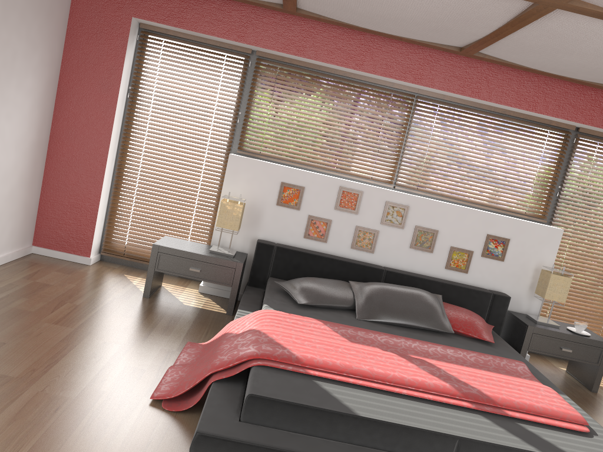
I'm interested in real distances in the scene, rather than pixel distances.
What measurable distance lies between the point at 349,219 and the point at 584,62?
79.6 inches

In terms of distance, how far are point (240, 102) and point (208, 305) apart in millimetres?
1767

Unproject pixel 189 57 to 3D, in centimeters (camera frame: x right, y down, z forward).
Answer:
(-96, -144, 445)

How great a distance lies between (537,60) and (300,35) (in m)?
1.83

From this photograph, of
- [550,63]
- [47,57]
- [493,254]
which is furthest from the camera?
[493,254]

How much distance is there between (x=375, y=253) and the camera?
14.6ft

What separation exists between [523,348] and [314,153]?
234 cm

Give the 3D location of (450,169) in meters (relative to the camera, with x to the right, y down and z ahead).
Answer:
(1.34, -0.51, 4.69)

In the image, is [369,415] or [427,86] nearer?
[369,415]

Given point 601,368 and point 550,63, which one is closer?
point 550,63

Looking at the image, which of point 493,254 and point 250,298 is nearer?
point 250,298

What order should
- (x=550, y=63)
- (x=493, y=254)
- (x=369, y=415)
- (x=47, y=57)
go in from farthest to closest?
(x=493, y=254) > (x=47, y=57) > (x=550, y=63) > (x=369, y=415)

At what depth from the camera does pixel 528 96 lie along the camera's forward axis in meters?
4.38

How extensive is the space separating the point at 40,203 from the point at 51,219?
0.15 metres

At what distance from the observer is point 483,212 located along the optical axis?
4.41 metres

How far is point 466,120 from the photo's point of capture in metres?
4.58

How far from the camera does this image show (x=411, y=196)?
4.38 meters

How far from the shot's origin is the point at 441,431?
2235 mm

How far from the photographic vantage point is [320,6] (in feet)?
12.0

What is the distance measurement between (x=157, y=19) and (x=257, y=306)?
2.46 metres

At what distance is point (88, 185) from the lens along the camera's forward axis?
442cm

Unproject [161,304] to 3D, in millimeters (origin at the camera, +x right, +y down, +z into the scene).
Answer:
(-1053, 592, 3932)

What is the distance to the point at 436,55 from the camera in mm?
4320
